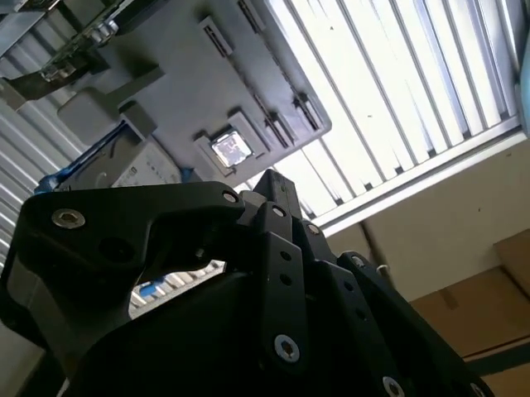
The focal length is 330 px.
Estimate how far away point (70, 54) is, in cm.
26.4
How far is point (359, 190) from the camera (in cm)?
40.2
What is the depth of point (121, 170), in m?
0.288
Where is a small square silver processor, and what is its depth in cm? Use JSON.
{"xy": [230, 148], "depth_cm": 35.3}
